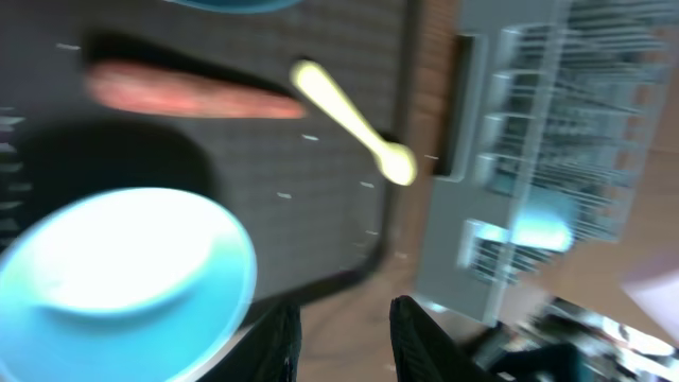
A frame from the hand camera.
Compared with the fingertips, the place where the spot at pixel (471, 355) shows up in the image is lower.
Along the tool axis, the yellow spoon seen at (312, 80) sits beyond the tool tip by 193 mm.
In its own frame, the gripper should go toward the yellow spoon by 21 mm left and 34 mm up.
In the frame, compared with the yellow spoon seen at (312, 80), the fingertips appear lower.
